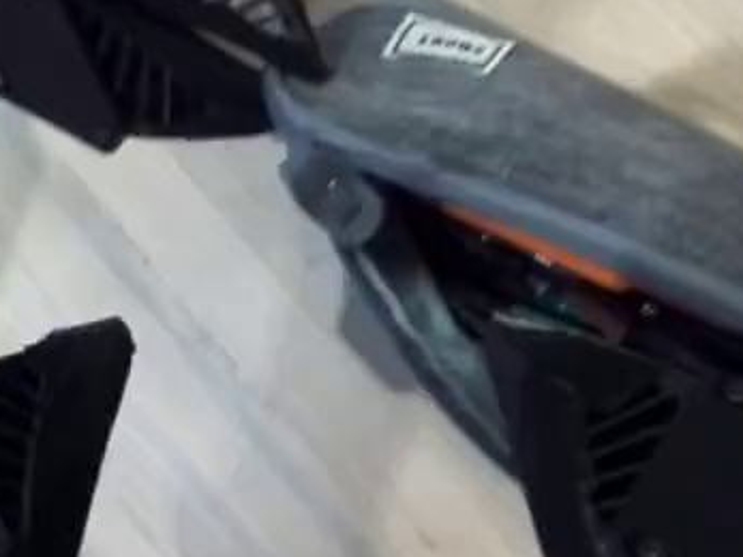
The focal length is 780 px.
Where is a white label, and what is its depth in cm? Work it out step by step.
Location: (433, 39)
Opposite edges: (395, 35), (507, 53)
Span in the image = sqrt((507 - 395)^2 + (53 - 35)^2) = 113 px
True span ≈ 3.6 cm
Depth = focal length * true span / span in the image = 780 * 3.6 / 113 = 24.8 cm
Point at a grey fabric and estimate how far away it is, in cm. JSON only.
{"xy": [523, 142], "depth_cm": 20.5}
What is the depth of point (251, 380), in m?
0.36
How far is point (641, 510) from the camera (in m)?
0.11
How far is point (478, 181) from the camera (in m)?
0.20
